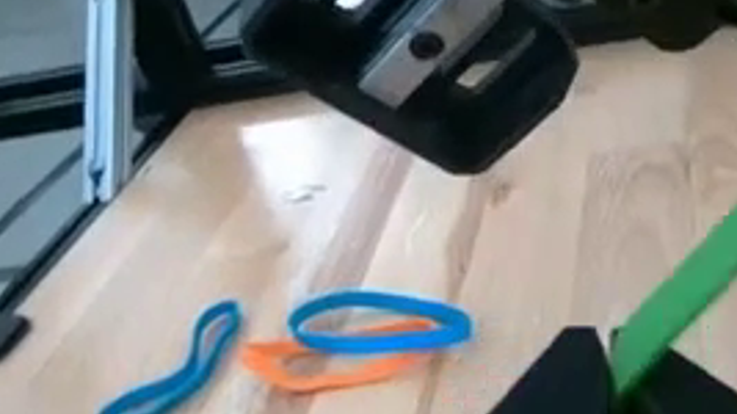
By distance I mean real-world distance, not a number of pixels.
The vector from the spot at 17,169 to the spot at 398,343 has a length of 282.8 centimeters.
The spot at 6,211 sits 268.0 centimeters from the camera.
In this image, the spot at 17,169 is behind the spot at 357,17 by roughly 278.0 centimeters.
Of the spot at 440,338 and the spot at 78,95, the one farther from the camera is the spot at 78,95.
